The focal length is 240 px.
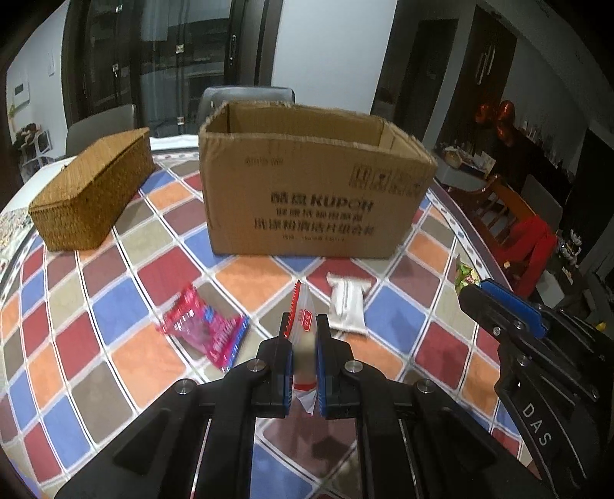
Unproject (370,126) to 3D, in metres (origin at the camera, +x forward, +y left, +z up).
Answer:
(0.293, -0.096, 0.195)

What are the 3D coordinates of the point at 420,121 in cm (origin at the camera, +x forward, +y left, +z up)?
(225.9, -141.9, 170.0)

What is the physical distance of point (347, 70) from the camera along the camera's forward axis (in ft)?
3.165

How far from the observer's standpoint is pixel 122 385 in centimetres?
15.1

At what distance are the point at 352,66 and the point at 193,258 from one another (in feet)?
4.326

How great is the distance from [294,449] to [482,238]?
2.788ft

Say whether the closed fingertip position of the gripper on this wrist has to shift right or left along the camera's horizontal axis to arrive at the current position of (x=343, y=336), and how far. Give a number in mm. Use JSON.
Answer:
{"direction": "right", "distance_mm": 40}

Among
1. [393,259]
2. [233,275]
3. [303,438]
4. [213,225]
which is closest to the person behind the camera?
[303,438]

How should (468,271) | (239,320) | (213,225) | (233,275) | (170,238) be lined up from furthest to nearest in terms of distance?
(170,238) → (233,275) → (213,225) → (239,320) → (468,271)

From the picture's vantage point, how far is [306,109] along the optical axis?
272mm

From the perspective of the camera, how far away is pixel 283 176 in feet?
0.648

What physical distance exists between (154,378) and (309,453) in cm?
15.2

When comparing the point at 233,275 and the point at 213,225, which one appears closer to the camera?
the point at 213,225

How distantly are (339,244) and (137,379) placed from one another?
0.865ft

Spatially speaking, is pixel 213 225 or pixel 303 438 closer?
pixel 303 438

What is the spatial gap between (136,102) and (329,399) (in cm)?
183.1

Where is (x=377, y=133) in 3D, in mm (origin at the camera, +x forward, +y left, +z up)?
(301, -109, 189)

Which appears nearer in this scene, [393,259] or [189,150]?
[393,259]

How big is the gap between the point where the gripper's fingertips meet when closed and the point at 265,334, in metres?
0.101

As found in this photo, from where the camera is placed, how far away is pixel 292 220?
23.9 cm

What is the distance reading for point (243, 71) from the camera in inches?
39.57

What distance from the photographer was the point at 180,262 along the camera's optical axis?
0.258 meters

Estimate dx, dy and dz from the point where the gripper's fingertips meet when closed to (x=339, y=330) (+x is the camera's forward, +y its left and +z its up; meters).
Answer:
(0.101, -0.037, -0.036)

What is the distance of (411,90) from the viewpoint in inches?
92.37

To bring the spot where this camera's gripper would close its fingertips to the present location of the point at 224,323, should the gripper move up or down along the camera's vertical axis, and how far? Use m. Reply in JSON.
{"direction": "down", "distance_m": 0.020}

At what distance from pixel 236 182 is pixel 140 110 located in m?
1.658

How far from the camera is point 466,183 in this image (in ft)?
6.184
